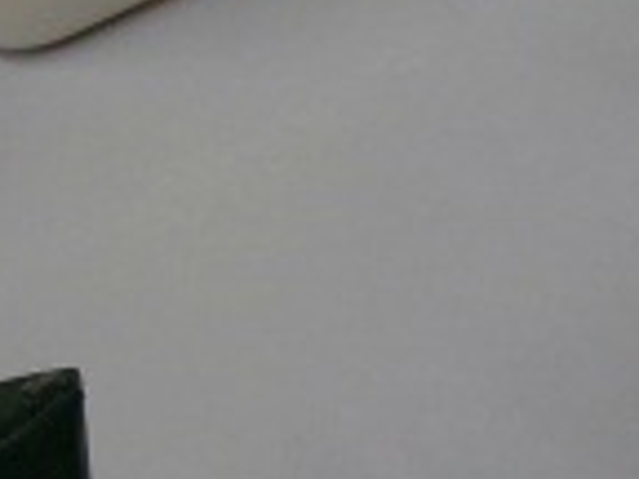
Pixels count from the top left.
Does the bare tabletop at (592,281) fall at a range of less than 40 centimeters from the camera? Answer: Yes.
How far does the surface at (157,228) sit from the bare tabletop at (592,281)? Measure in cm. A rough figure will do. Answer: 13 centimeters.
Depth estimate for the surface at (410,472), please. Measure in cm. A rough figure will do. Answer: 20 centimeters.
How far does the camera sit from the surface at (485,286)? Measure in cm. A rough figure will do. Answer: 23 centimeters.
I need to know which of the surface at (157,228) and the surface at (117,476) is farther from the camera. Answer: The surface at (157,228).
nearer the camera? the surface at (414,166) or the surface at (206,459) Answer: The surface at (206,459).
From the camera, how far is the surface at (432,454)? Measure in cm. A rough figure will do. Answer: 20 centimeters.
